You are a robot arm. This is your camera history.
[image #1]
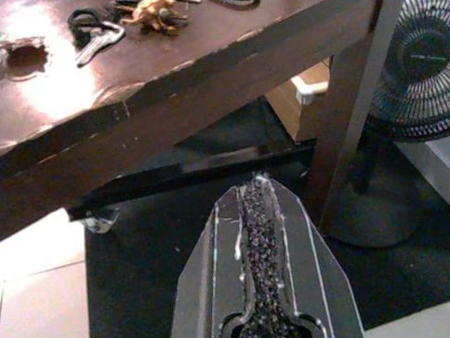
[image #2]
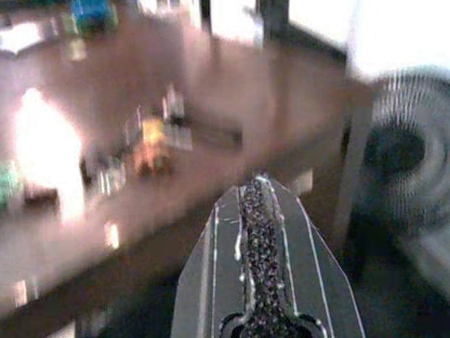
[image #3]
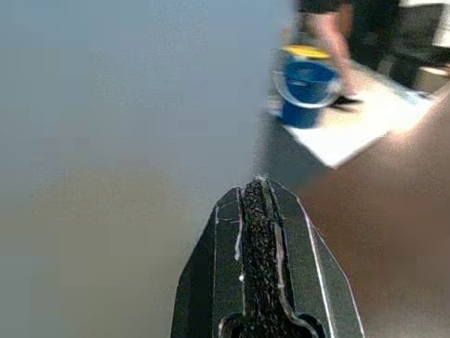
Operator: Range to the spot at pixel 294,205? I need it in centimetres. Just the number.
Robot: 8.9
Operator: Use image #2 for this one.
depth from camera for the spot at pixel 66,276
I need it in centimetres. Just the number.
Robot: 25.9
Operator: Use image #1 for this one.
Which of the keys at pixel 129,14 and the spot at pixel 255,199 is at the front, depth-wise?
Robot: spot at pixel 255,199
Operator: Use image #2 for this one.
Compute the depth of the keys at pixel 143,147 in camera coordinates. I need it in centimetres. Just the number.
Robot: 37.6
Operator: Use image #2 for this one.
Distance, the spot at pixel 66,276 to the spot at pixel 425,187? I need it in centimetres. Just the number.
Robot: 73.4
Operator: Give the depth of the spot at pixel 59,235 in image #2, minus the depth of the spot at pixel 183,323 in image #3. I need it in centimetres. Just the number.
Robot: 21.7
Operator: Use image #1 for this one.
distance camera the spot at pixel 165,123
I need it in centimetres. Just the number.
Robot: 28.4
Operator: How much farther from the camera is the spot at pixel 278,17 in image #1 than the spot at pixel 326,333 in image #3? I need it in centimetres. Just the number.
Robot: 23.2
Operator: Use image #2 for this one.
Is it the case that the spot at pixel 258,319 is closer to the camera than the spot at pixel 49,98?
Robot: Yes
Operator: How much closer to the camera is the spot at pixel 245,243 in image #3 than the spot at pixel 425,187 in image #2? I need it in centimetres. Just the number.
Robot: 71.3
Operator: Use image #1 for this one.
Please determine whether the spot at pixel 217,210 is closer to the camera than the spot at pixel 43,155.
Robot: Yes
